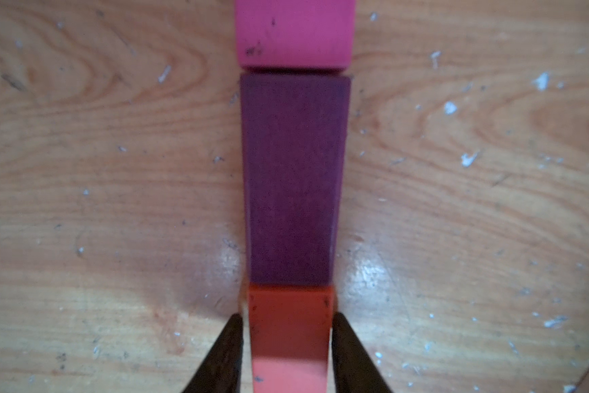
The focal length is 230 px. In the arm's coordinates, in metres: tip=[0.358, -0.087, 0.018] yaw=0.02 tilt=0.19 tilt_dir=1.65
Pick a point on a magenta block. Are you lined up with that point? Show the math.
Magenta block: pixel (293, 31)
Spot straight below the gripper: (286, 324)
Gap right in the picture: about 0.002 m
Gap up in the picture: about 0.095 m
Picture right, in the arm's axes = (cos(yaw), sin(yaw)) = (cos(0.02), sin(0.02)) = (1.000, 0.020)
Picture up, in the arm's axes = (-sin(yaw), cos(yaw)) = (-0.020, 1.000)
Move = gap right * picture right + gap up * picture up = 0.002 * (1.000, 0.020) + 0.095 * (-0.020, 1.000) = (0.000, 0.095) m
New position = tip + move = (0.358, -0.087) + (0.000, 0.095) = (0.358, 0.008) m
Length of the move = sqrt(0.000^2 + 0.095^2) = 0.095 m
Lined up (within 0.02 m)? 0.095 >= 0.02, so no
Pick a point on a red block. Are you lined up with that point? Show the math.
Red block: pixel (288, 337)
Spot straight below the gripper: (286, 324)
Gap right in the picture: about 0.000 m
Gap up in the picture: about 0.008 m, ignoring height (the point only appears below the landing spot because of the viewpoint)
Picture right, in the arm's axes = (cos(yaw), sin(yaw)) = (cos(0.02), sin(0.02)) = (1.000, 0.020)
Picture up, in the arm's axes = (-sin(yaw), cos(yaw)) = (-0.020, 1.000)
Move = gap right * picture right + gap up * picture up = 0.000 * (1.000, 0.020) + 0.008 * (-0.020, 1.000) = (0.000, 0.008) m
New position = tip + move = (0.358, -0.087) + (0.000, 0.008) = (0.358, -0.079) m
Length of the move = sqrt(0.000^2 + 0.008^2) = 0.008 m
Lined up (within 0.02 m)? 0.008 < 0.02, so yes
